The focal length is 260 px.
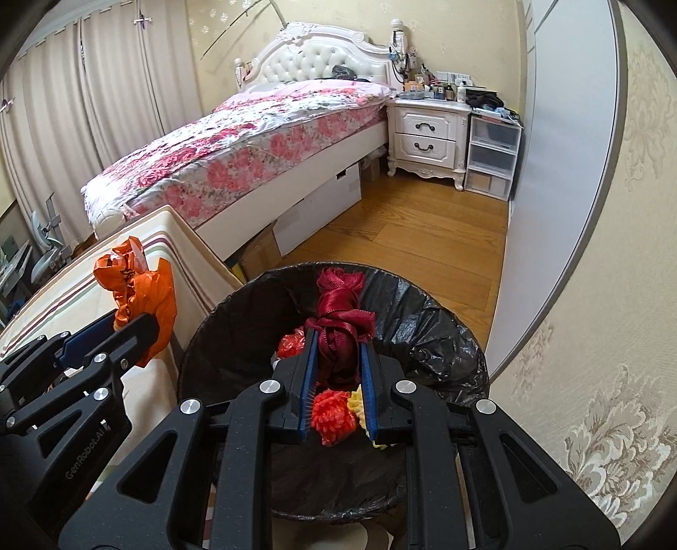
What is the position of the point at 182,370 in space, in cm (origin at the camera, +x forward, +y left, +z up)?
(20.6, 15.2, -9.4)

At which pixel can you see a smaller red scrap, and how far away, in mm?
[290, 345], 297 mm

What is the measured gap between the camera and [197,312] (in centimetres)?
29.0

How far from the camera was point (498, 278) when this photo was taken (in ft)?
3.16

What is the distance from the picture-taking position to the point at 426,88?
4.530 feet

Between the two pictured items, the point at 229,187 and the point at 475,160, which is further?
the point at 475,160

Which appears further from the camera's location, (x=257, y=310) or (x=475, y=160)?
(x=475, y=160)

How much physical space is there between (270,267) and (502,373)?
984 mm

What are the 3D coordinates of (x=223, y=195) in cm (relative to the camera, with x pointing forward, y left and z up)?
(76.2, 37.8, 25.0)

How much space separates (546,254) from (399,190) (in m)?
1.28

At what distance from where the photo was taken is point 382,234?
1253 millimetres

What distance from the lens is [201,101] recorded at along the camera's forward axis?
236.3 cm

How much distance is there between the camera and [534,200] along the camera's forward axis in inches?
24.24

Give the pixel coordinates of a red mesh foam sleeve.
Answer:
[332,419]

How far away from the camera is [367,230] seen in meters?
1.29

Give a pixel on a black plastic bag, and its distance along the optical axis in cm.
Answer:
[444, 334], 21.4 cm

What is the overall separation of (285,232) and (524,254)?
3.128 ft

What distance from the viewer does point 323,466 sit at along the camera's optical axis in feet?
0.61

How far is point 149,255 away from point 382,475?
32.4 cm

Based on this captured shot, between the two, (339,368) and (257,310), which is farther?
(257,310)
